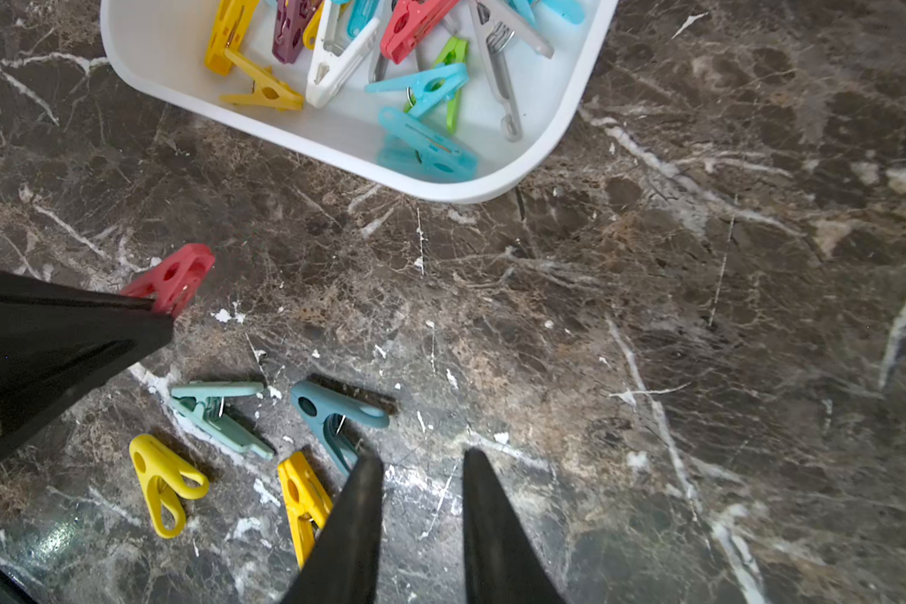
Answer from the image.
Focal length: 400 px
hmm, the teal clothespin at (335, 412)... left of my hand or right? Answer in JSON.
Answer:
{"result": "left"}
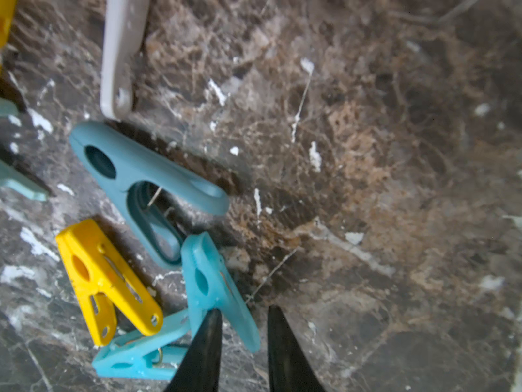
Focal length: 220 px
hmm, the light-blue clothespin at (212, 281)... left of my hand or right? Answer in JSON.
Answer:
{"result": "left"}
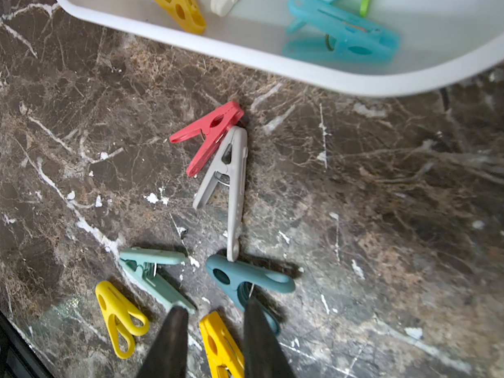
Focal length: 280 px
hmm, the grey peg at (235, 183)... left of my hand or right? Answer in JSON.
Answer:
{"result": "right"}
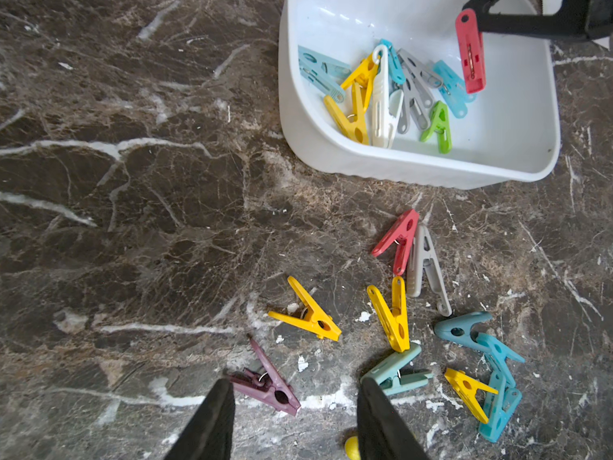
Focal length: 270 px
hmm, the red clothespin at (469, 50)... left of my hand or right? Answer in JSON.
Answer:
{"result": "right"}
